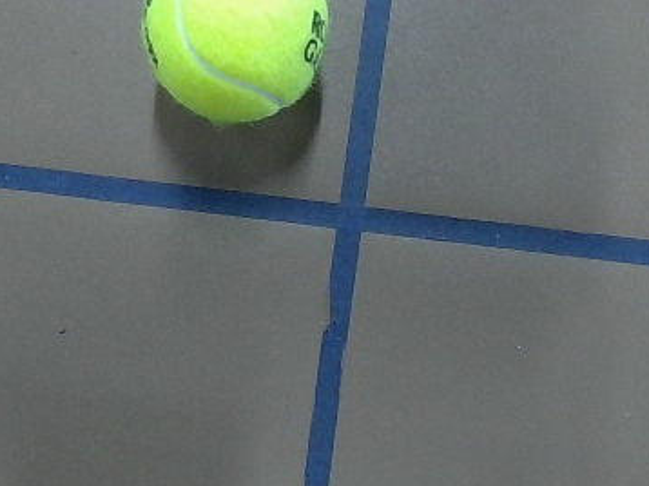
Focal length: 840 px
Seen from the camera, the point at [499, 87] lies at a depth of 347 millimeters.
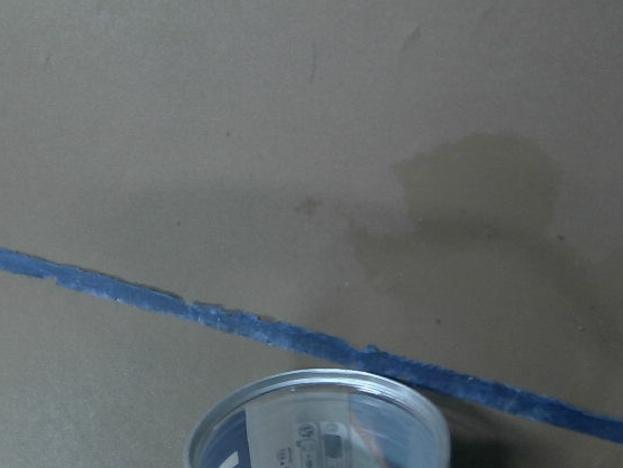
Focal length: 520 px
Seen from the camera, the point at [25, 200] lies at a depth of 199 millimeters.
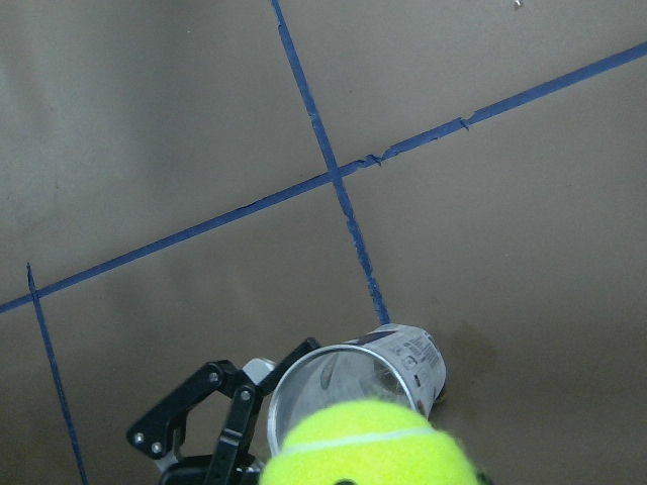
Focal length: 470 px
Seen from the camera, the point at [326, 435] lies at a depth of 149 millimeters.
